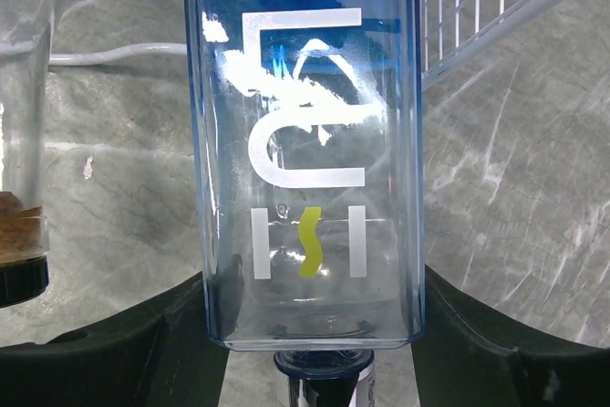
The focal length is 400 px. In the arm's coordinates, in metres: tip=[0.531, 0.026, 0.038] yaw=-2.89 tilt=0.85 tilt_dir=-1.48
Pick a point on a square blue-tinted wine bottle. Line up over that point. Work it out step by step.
Square blue-tinted wine bottle: pixel (307, 164)
Where the gripper would land: (321, 266)
Offset right in the picture ~ -0.009 m
Offset up in the picture ~ 0.033 m
Picture right, in the arm's axes = (cos(yaw), sin(yaw)) = (cos(-2.89), sin(-2.89)) = (-0.969, -0.249)
Picture up, in the arm's axes = (-sin(yaw), cos(yaw)) = (0.249, -0.969)
Move = offset right * picture right + offset up * picture up = -0.009 * (-0.969, -0.249) + 0.033 * (0.249, -0.969) = (0.017, -0.030) m
New position = tip + move = (0.531, 0.026) + (0.017, -0.030) = (0.548, -0.004) m
Length of the move = sqrt(0.017**2 + (-0.030)**2) = 0.034 m
Lined up before the move (within 0.02 m)? 0.034 >= 0.02, so no
